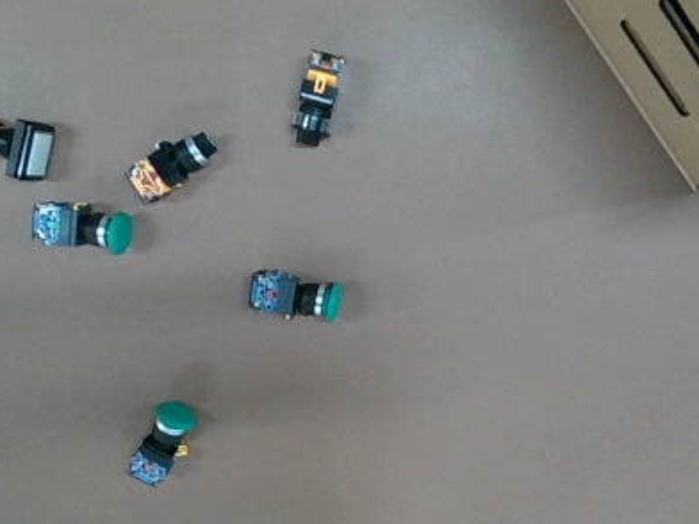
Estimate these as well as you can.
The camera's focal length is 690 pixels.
Does the point at (539, 159) fall at a range of less than 39 inches from the camera? Return a boolean. True
Measure how far the point at (539, 159) and the point at (91, 29) are from each other. In inches, please. 16.0
What's the camera's distance to the point at (448, 189), in inches? 24.6
What's the depth of the point at (346, 257) in this frame, in inches? 25.1
Let me check the distance from the point at (687, 375) to the point at (448, 189). In inches, please. 11.4
How long would a straight line from the point at (2, 300) to the point at (279, 173) be, in inches? 11.4
Could you estimate how far the point at (91, 29) is from the camera, in inches? 24.3
Along the viewing direction, how far away is the point at (279, 173), in inches? 24.8
